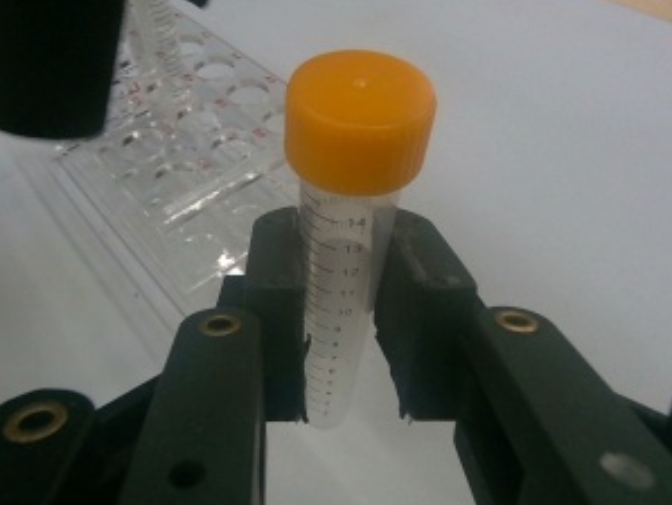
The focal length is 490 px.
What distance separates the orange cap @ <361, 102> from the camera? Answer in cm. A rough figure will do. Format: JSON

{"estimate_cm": 6}

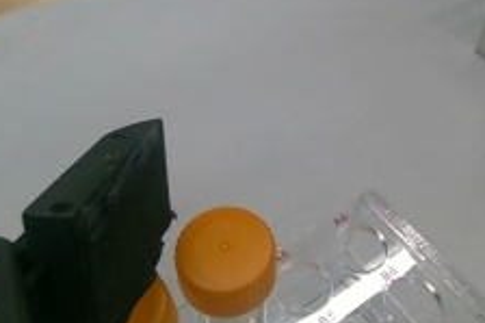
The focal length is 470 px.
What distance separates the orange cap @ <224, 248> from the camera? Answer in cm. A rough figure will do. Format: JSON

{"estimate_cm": 10}

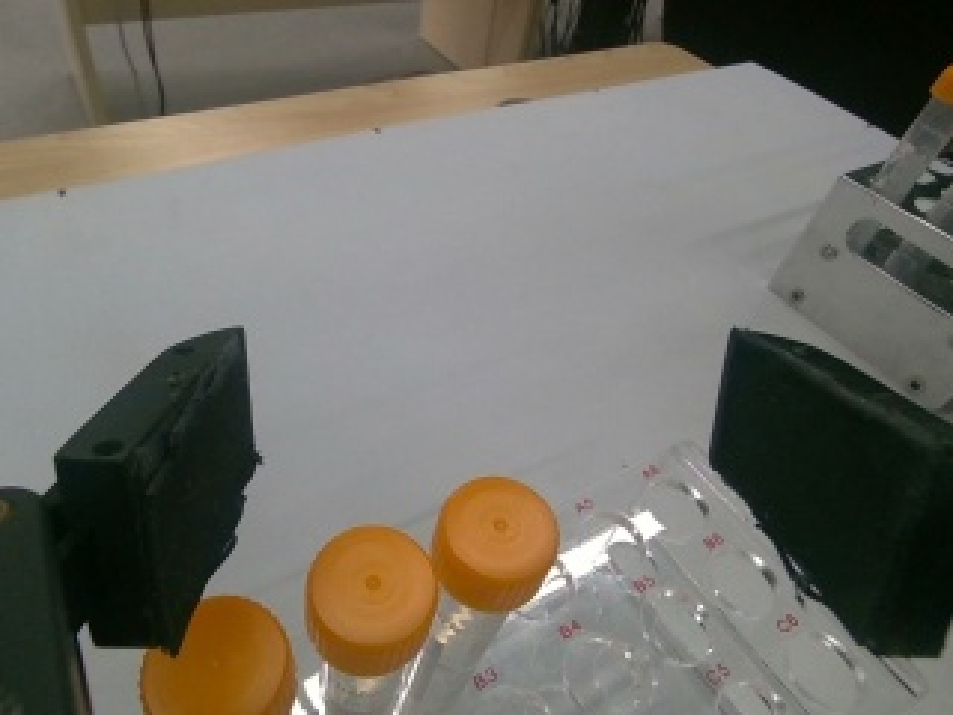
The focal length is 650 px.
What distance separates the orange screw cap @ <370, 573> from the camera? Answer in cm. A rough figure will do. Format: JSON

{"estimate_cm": 10}

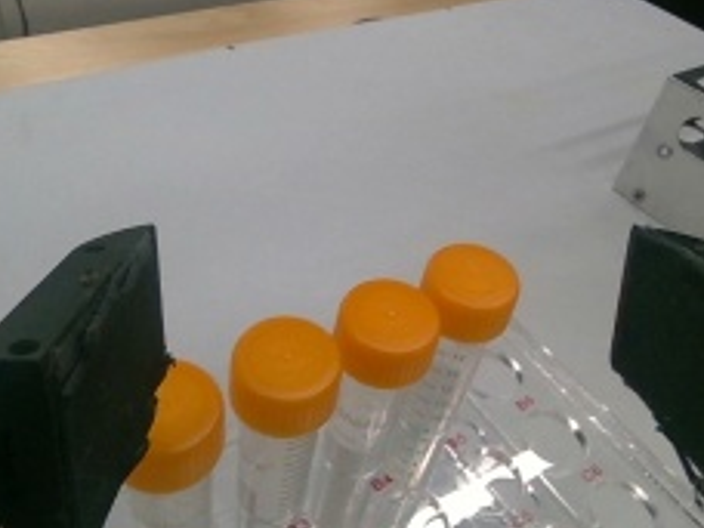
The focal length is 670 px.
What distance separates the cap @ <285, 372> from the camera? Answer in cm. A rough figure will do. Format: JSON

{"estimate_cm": 12}

